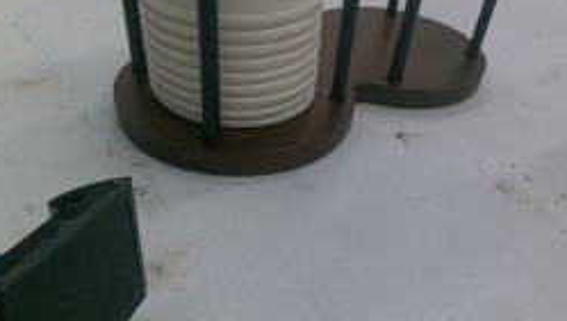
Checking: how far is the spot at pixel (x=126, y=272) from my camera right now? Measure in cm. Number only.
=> 9.2
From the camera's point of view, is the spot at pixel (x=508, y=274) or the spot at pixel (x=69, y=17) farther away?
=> spot at pixel (x=69, y=17)
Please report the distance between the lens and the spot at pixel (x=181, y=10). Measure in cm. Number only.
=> 17.6
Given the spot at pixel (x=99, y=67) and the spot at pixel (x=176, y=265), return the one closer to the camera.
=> spot at pixel (x=176, y=265)
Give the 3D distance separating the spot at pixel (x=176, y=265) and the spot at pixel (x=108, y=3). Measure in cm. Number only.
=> 22.7
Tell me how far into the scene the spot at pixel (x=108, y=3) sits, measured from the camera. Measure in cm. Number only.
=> 32.6
